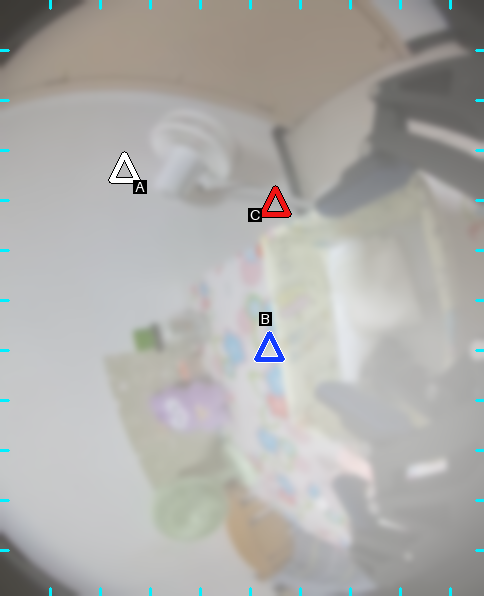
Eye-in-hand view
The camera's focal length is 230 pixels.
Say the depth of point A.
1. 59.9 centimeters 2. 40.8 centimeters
1. 59.9 centimeters
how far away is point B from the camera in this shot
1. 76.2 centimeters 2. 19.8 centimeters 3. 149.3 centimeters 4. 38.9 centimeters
4. 38.9 centimeters
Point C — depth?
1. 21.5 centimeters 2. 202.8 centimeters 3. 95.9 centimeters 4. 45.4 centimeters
3. 95.9 centimeters
